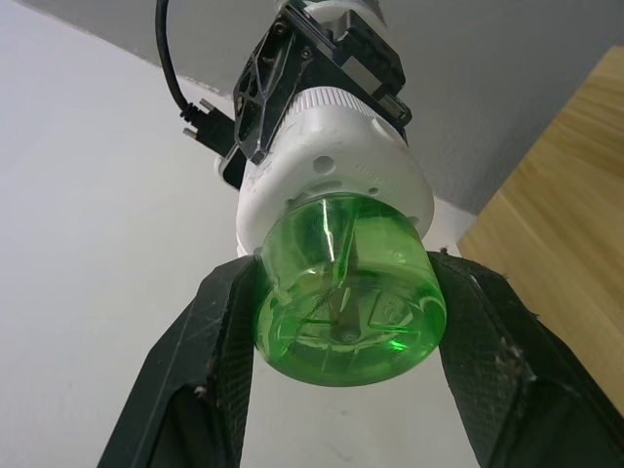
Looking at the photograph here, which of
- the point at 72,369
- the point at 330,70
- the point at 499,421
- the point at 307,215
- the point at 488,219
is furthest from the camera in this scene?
the point at 488,219

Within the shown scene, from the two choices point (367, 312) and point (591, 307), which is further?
point (591, 307)

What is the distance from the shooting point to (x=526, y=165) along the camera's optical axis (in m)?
0.501

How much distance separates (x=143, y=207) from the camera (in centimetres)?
42.3

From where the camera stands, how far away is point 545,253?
16.26 inches

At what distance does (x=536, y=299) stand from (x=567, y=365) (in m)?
0.397

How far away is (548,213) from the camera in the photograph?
43.0 centimetres

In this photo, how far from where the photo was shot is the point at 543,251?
0.417 metres

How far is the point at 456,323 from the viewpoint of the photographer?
8.1 cm

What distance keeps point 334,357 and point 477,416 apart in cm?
3.1

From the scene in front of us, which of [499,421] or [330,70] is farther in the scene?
[330,70]

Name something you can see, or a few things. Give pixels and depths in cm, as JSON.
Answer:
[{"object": "liquid bottle", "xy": [343, 293], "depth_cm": 7.9}]

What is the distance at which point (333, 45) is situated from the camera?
0.431 ft

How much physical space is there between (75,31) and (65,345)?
1.586ft

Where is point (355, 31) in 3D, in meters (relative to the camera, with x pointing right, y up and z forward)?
(0.015, 0.068, 0.133)

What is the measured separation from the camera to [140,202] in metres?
0.427

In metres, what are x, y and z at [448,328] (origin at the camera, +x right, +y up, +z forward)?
(0.030, -0.021, 0.085)
